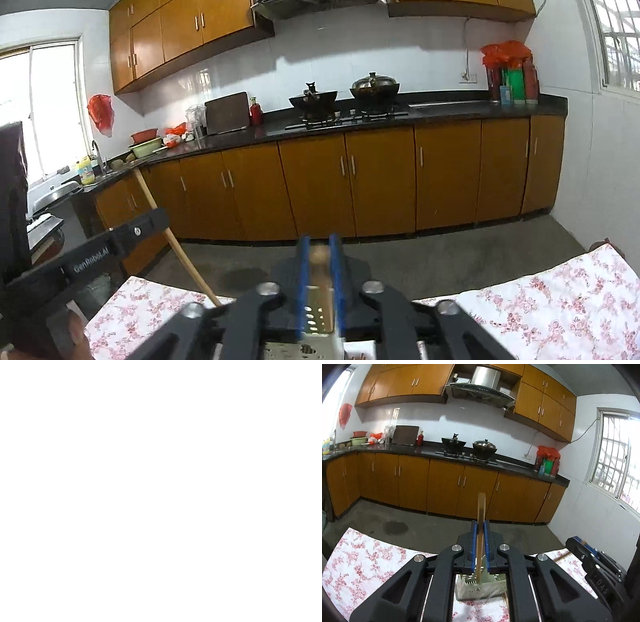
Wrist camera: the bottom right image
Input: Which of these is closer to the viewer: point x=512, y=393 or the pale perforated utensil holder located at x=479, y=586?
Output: the pale perforated utensil holder located at x=479, y=586
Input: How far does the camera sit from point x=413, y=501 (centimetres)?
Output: about 133 cm
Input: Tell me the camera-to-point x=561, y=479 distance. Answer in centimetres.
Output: about 170 cm
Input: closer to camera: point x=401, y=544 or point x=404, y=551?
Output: point x=404, y=551
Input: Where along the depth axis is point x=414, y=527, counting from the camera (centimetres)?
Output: about 120 cm
